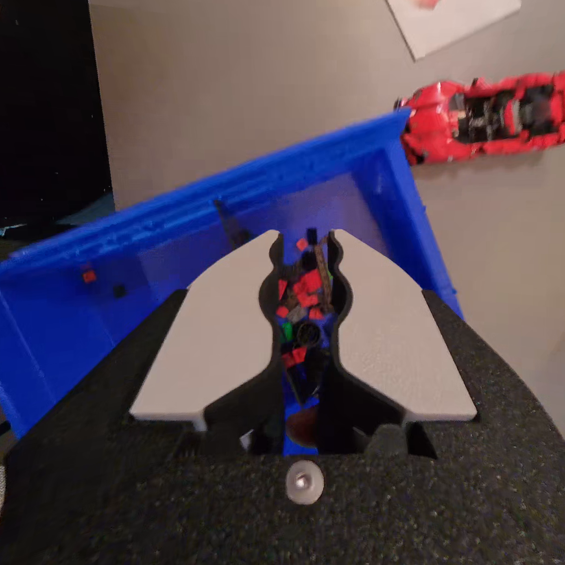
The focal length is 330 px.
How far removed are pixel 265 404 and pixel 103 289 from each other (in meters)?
0.26

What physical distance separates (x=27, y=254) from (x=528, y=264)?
16.14 inches

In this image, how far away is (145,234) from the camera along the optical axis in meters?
0.24

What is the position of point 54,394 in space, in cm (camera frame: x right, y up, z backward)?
(-14.1, -6.8, -22.5)

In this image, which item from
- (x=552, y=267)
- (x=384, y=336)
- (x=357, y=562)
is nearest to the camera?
(x=357, y=562)

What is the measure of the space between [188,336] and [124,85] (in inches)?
11.31

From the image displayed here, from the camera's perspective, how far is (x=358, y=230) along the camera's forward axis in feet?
0.98

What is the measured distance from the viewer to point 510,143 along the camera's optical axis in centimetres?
27.3

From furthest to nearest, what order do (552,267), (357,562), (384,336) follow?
(552,267)
(384,336)
(357,562)

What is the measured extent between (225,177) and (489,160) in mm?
271

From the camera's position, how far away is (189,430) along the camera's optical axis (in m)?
0.07

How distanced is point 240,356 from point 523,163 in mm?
367

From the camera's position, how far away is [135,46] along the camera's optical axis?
0.27m

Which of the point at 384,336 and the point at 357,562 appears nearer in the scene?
the point at 357,562

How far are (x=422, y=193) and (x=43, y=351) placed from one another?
12.76 inches

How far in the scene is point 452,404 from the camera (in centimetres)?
6.5

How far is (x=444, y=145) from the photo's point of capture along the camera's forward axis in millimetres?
272

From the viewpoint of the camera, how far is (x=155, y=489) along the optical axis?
0.05 meters

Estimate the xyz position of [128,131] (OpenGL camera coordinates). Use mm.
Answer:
(-130, 130, -282)

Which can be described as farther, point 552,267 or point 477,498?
point 552,267

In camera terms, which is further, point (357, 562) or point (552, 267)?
point (552, 267)

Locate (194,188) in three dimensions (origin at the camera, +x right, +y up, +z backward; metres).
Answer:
(-0.050, 0.055, -0.189)

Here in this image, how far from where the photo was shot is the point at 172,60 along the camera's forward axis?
0.907 feet
